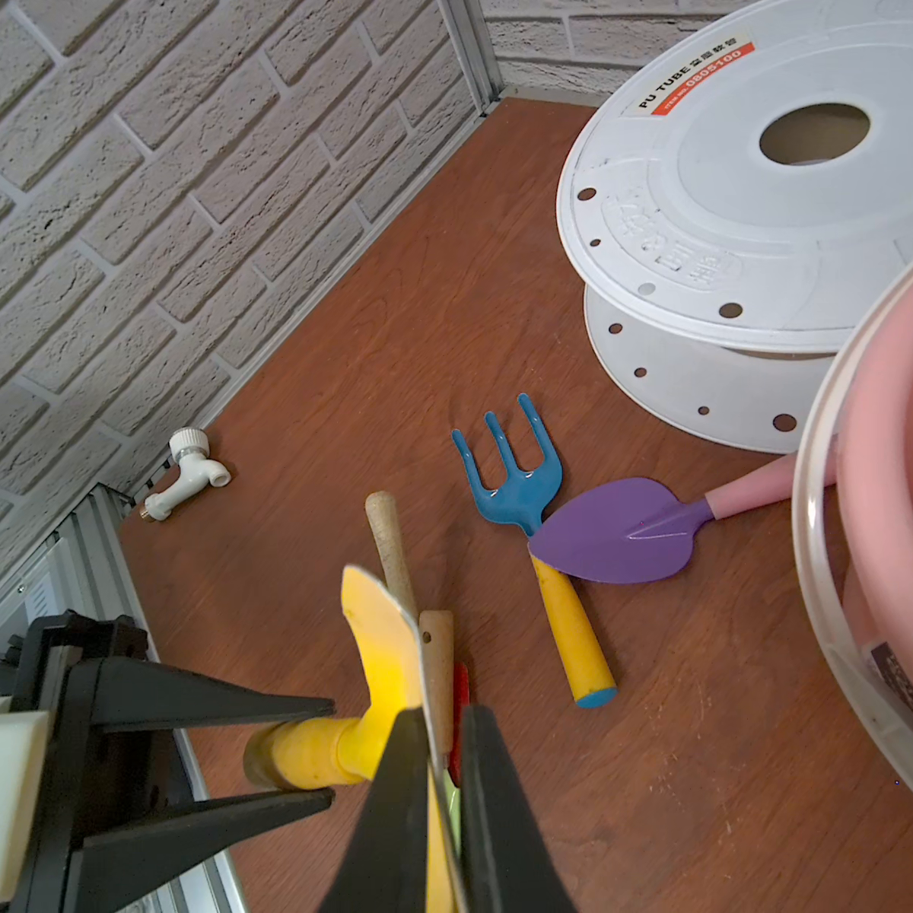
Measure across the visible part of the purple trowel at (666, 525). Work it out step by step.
Physical span ≈ 5.7 cm
Opposite edges: (660, 483), (673, 574)
Apparent span = √((673 - 660)² + (574 - 483)²) = 92 px
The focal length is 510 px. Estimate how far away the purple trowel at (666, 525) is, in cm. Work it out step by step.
Distance from the camera = focal length · physical span / apparent span = 510 · 5.7 / 92 = 31.6 cm
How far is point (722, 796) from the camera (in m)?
0.26
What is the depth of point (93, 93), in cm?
48.6
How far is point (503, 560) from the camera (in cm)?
37.3
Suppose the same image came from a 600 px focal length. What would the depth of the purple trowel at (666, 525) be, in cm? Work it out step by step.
Distance from the camera = focal length · physical span / apparent span = 600 · 5.7 / 92 = 37.2 cm
